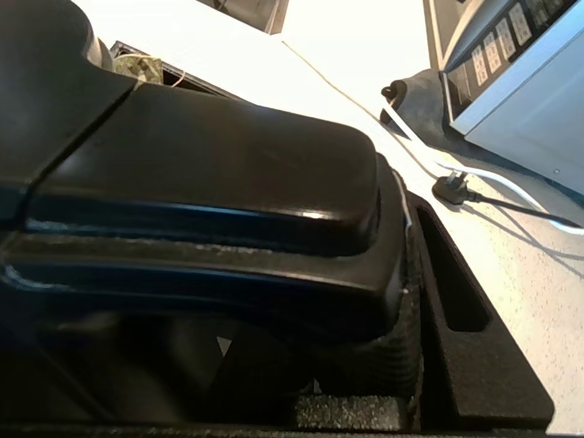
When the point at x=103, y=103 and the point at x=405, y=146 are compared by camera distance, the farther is the point at x=405, y=146.
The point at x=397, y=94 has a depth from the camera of 482 millimetres.
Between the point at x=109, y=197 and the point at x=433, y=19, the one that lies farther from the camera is the point at x=433, y=19.
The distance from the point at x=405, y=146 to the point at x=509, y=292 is 209 millimetres.
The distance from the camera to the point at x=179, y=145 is 63 millimetres.
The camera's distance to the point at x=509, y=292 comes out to 427 millimetres.
